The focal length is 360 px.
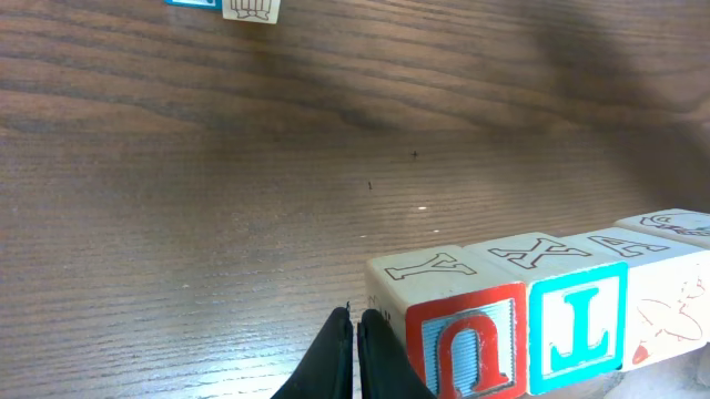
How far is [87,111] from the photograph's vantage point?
180 mm

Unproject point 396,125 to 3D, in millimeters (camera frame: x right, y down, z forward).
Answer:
(25, -48, 233)

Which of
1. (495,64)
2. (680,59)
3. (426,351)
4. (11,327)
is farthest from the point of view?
(680,59)

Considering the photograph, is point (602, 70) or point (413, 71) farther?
point (602, 70)

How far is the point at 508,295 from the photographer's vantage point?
0.078m

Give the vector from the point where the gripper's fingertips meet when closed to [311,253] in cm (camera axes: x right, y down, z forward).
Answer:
(-2.6, -0.3, 11.2)

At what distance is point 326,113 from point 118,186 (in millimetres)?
118

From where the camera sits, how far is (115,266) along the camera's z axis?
0.177 meters

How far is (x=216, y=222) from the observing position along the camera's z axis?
0.193 metres

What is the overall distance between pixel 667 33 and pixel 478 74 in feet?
0.720

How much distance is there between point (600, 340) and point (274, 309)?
155mm

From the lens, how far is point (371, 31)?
0.768 ft

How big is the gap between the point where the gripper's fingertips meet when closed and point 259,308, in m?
0.116

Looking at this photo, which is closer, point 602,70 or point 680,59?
point 602,70

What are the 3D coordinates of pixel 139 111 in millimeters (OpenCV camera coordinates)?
(-114, -47, 187)

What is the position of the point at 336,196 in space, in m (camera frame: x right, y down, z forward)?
(-0.012, -0.002, 0.215)

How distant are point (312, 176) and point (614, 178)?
0.246 meters

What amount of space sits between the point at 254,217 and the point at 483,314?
0.149 meters

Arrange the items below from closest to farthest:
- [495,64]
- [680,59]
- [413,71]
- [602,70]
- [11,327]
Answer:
[11,327], [413,71], [495,64], [602,70], [680,59]

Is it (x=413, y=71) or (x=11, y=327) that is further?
(x=413, y=71)

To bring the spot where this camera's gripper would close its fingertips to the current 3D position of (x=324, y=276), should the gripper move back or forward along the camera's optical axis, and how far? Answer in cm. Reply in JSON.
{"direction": "forward", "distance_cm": 11.3}

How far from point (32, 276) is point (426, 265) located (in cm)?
18.6

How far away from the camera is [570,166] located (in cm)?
27.5

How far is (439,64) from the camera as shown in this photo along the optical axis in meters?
0.248

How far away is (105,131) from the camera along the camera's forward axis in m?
0.182

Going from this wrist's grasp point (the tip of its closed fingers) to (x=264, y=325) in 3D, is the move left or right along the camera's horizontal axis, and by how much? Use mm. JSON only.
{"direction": "left", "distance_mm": 50}

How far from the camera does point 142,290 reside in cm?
17.9
